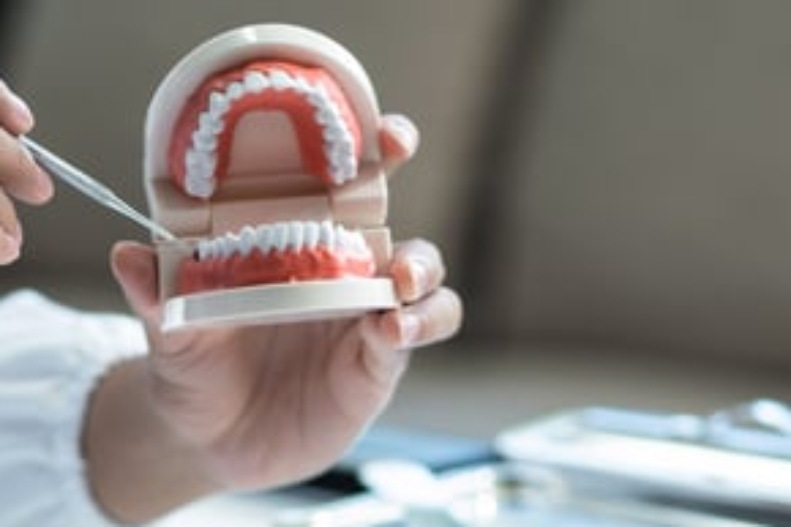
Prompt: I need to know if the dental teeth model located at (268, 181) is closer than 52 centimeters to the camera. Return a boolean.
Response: false

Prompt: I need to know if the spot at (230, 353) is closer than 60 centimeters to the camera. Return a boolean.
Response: false

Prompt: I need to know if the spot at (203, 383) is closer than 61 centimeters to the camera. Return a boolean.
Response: false

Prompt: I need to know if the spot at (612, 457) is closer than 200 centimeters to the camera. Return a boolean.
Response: true

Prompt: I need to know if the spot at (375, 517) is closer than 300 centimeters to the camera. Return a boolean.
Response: true

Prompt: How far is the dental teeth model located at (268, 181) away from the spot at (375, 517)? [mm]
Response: 252

